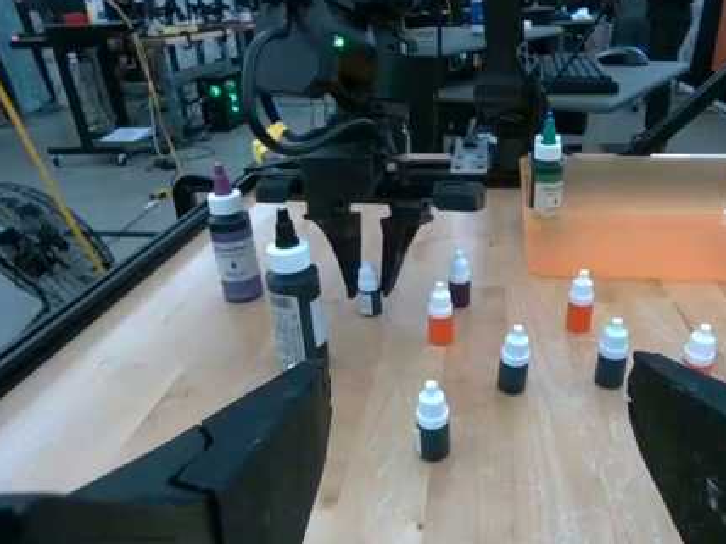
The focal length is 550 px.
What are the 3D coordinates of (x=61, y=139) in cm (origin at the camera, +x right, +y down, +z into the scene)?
(-212.7, -94.3, 415.0)

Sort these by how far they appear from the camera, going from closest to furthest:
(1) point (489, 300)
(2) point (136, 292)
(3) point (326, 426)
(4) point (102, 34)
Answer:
1. (3) point (326, 426)
2. (1) point (489, 300)
3. (2) point (136, 292)
4. (4) point (102, 34)

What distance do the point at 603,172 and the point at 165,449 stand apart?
2.051 ft

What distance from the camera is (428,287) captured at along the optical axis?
19.73 inches

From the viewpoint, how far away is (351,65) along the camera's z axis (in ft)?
1.212

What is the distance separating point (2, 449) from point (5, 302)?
2.248 meters

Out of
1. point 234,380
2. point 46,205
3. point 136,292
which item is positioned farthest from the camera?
point 46,205

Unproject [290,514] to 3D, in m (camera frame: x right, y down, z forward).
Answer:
(-0.011, 0.037, 0.085)

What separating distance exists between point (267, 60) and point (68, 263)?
186.7 centimetres

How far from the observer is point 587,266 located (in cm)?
47.8

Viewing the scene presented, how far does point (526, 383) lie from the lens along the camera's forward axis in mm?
365

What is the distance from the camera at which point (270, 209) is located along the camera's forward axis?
0.707 meters

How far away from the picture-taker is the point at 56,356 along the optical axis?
44.8 cm

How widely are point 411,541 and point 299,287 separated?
16.9 cm

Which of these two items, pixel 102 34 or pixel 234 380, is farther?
pixel 102 34

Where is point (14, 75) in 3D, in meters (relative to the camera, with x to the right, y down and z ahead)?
(-2.626, -1.495, 4.457)

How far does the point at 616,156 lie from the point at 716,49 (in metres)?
4.343

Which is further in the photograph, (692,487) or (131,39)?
(131,39)

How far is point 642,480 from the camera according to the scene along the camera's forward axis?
28.2 cm

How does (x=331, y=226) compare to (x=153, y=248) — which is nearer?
(x=331, y=226)

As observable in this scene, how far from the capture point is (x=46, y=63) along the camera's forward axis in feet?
15.307

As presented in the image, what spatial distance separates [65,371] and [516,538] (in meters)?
0.342

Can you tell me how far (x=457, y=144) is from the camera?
31.37 inches
